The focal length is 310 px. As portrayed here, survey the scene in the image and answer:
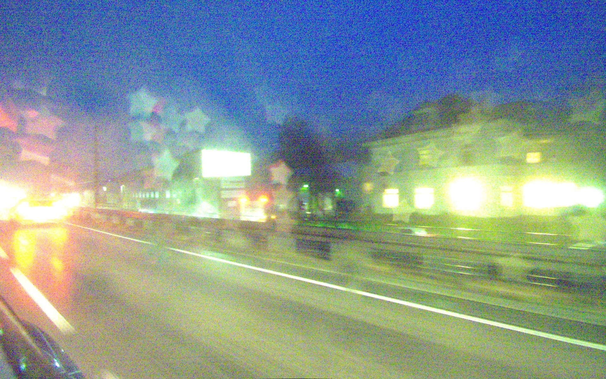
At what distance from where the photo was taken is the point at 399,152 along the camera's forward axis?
116 ft

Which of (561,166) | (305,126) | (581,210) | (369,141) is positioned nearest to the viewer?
(561,166)

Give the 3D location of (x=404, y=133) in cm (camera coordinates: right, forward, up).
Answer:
(1154, 3423, 576)

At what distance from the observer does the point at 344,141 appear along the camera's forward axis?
2133 inches

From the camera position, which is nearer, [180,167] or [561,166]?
[561,166]

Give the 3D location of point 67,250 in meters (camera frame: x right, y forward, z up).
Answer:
(-6.52, 8.89, -1.70)

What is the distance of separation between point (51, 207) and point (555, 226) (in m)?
31.8

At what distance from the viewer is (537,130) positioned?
33963mm

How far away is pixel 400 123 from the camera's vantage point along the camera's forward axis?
123 feet

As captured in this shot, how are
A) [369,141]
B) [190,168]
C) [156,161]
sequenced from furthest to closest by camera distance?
[190,168], [156,161], [369,141]

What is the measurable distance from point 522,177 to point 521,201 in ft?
7.17

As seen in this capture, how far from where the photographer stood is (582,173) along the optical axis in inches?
956

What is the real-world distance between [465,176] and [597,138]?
31.1 feet

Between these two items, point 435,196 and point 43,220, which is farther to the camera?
point 435,196

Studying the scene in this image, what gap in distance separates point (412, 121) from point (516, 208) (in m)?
13.6

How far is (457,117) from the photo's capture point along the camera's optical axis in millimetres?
30668

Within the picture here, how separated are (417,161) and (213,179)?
35196 millimetres

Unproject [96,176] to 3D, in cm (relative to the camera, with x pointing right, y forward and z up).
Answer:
(-2310, 3601, 135)

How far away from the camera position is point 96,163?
118 feet

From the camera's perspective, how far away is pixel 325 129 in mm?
56016

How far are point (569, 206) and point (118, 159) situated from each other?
49473mm

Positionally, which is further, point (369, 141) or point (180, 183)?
point (180, 183)

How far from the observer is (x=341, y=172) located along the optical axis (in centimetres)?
5730
